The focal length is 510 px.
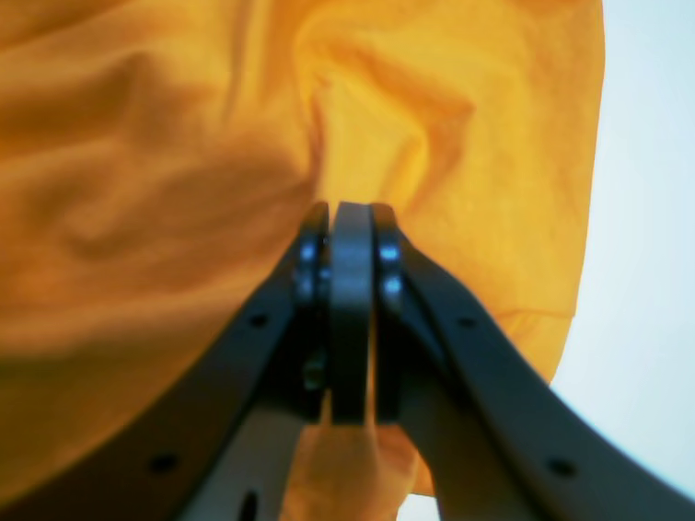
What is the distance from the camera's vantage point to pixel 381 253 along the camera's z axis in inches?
3.83

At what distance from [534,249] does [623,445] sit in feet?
0.301

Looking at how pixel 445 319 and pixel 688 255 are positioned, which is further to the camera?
pixel 688 255

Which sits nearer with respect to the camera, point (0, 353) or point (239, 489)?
point (239, 489)

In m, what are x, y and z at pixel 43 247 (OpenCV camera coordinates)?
(-0.095, -0.004, 0.160)

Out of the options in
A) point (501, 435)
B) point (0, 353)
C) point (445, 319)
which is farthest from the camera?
point (0, 353)

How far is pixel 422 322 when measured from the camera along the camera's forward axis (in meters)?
0.086

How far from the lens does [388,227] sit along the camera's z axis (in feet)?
0.341

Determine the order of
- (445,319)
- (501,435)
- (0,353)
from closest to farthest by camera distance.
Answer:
(501,435), (445,319), (0,353)

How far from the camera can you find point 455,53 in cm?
18.6

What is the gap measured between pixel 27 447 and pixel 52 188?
0.267 ft

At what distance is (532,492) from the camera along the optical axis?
0.052m

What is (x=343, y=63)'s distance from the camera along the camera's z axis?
180 millimetres

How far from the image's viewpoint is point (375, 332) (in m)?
0.095

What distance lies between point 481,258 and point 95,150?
132 mm

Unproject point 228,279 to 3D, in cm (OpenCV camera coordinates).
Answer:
(-3.9, 0.7, 17.0)

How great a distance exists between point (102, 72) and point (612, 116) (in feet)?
0.603

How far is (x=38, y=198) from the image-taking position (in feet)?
0.525

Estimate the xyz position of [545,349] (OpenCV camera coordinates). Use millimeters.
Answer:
(72, 32, 180)

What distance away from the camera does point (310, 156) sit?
17.3 cm

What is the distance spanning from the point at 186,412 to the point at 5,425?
0.419 ft

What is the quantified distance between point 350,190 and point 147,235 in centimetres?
6.8
